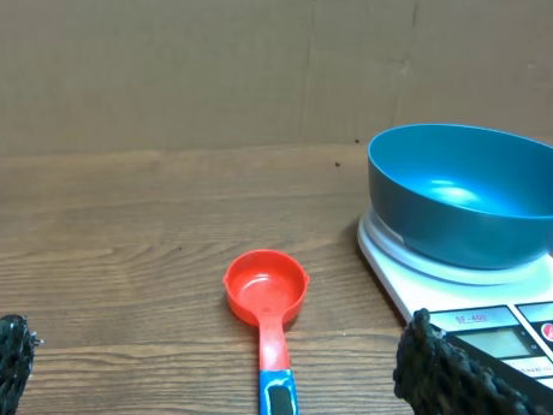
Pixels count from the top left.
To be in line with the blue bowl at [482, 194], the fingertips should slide twenty-five centimetres right.
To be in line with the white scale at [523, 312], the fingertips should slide twenty-two centimetres right.
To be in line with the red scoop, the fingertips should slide four centimetres right.
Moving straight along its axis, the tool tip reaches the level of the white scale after fifteen centimetres.
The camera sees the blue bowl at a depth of thirty-eight centimetres.
